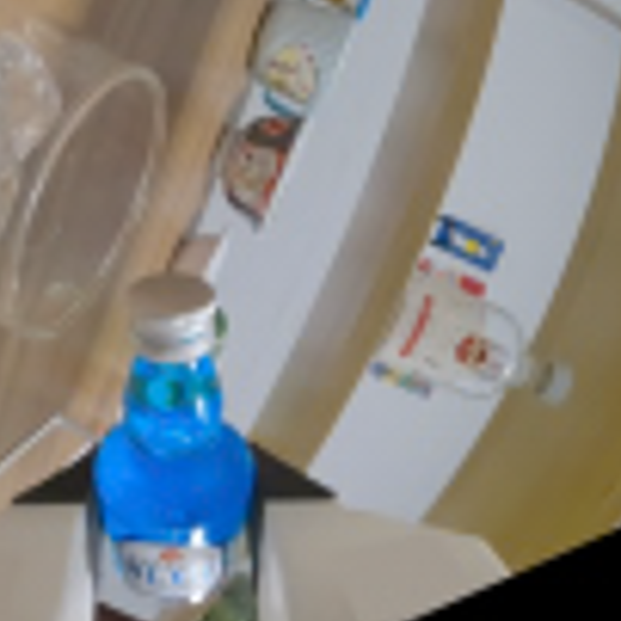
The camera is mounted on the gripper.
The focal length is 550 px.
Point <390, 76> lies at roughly 1.87 meters from the camera.
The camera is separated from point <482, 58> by 0.16 meters.
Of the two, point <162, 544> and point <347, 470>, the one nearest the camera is point <162, 544>.
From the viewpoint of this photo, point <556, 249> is 2.03 meters away.
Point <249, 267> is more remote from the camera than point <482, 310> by 1.87 meters.
